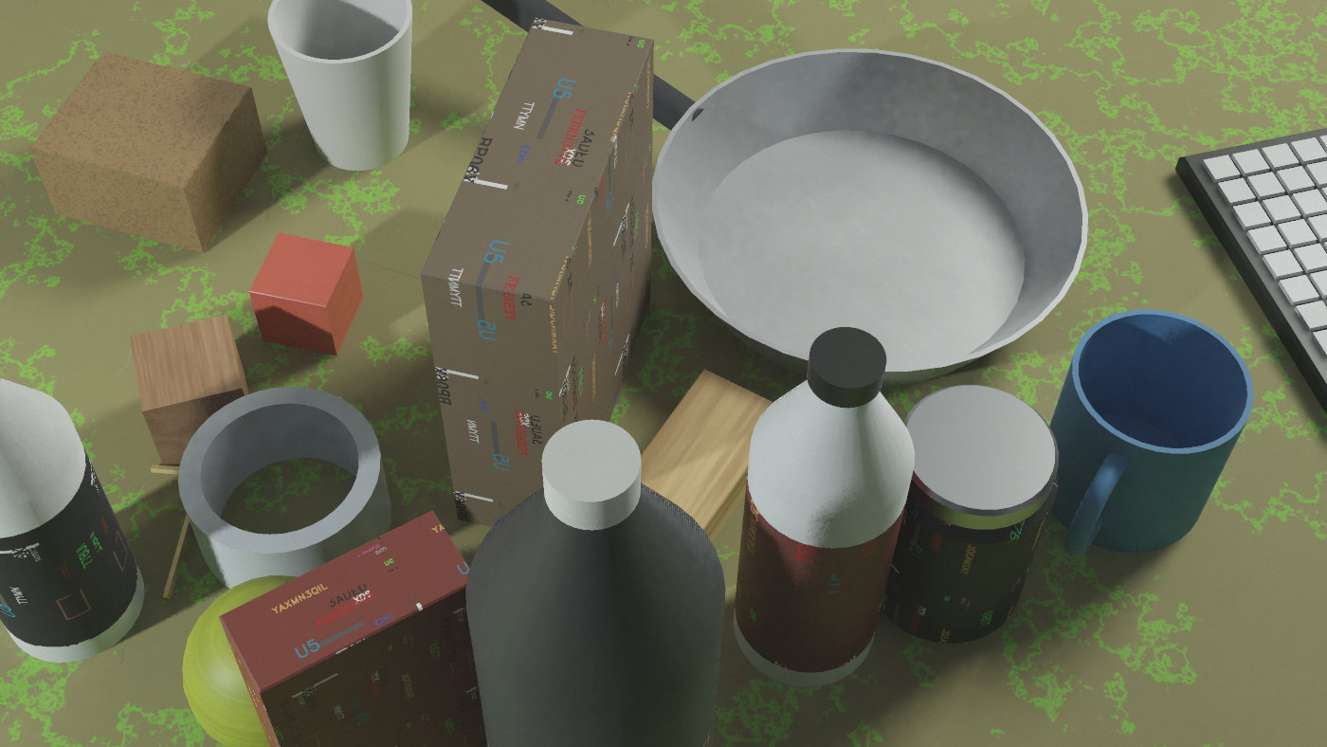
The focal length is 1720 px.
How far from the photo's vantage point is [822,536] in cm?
70.7

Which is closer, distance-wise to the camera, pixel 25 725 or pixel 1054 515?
pixel 25 725

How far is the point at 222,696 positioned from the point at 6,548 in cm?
11.2

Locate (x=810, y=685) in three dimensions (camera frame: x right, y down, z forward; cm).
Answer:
(7.0, 14.9, 81.6)

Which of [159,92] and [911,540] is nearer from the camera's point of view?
[911,540]

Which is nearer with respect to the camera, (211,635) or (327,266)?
(211,635)

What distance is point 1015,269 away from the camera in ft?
3.181

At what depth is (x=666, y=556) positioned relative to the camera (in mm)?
548

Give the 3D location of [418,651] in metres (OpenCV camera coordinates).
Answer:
(-0.095, 0.108, 0.668)

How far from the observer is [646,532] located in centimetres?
53.9

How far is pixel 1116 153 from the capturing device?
3.383 ft

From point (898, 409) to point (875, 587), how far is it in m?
0.175

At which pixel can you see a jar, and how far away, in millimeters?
(970, 513), 739 millimeters

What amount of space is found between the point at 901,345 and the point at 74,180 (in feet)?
1.535

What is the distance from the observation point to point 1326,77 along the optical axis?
1.073m

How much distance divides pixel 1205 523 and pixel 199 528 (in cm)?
49.9

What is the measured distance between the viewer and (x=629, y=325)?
2.973 ft

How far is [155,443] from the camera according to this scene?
2.850 ft
